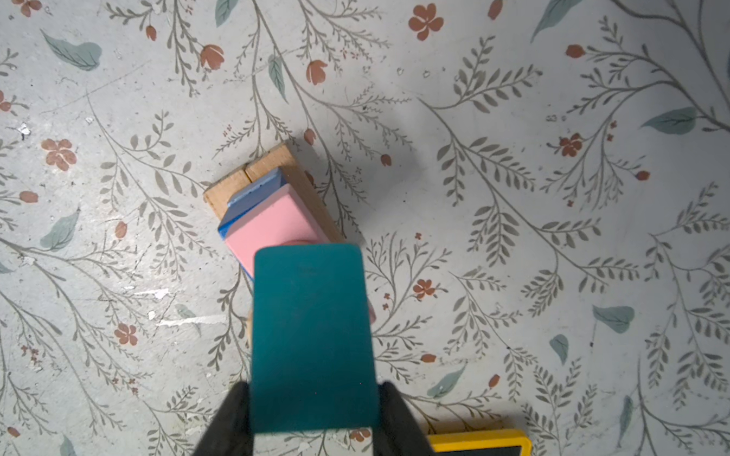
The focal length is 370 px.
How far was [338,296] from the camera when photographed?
94mm

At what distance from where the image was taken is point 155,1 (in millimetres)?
156

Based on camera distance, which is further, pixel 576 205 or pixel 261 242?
pixel 576 205

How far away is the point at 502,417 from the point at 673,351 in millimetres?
123

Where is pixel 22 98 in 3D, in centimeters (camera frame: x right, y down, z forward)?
(-17.2, -6.1, 15.6)

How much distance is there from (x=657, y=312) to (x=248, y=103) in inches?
11.43

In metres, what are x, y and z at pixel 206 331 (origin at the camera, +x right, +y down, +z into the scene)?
(-0.098, 0.059, 0.217)

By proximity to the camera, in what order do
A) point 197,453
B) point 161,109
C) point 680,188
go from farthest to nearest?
point 680,188 > point 161,109 > point 197,453

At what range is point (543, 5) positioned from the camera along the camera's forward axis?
0.194 meters

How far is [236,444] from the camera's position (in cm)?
7.3

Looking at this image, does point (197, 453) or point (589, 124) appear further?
point (589, 124)

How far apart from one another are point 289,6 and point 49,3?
0.114 m

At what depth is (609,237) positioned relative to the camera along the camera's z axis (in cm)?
24.8

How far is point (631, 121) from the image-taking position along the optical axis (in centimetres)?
22.5

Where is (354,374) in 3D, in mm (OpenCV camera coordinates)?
(-3, 32, 88)

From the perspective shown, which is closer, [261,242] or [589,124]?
[261,242]

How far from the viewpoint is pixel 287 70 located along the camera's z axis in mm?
178

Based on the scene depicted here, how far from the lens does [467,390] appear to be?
0.878 feet

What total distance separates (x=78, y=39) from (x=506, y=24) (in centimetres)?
21.6

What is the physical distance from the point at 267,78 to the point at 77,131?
0.333 feet

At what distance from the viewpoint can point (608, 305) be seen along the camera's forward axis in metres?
0.266

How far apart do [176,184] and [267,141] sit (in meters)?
0.054

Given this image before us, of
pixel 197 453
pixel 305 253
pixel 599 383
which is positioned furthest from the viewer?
pixel 599 383
